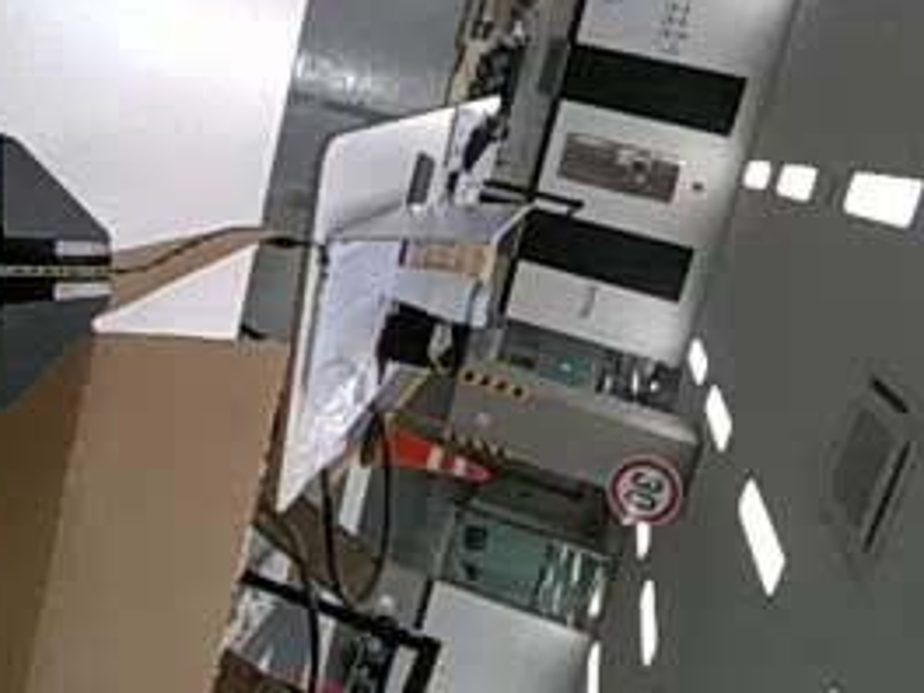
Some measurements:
**Question:** To pick up the round red-rimmed sign, how wide is it across (centimeters)?
**Answer:** 43

**Question:** In this picture, how far from the camera is the round red-rimmed sign (centimeters)?
**Answer:** 482

